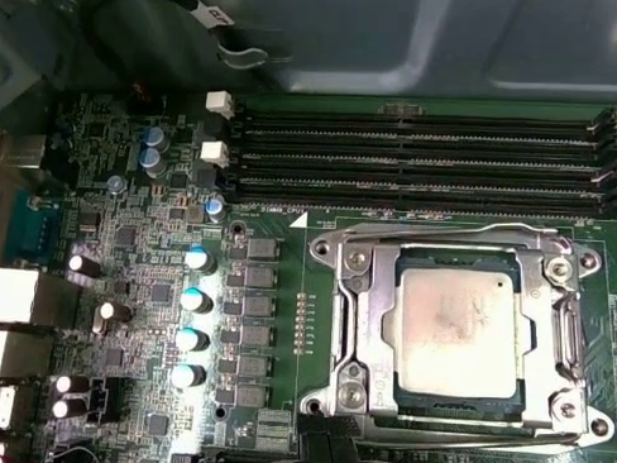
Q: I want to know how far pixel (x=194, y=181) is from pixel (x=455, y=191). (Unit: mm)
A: About 98 mm.
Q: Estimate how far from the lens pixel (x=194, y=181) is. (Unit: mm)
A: About 191 mm.
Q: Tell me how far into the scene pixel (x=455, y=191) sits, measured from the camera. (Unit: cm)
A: About 18.6 cm.
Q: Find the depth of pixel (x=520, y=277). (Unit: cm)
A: About 17.2 cm.
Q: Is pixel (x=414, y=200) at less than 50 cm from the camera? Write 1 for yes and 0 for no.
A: 1
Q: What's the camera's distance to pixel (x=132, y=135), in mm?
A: About 201 mm.
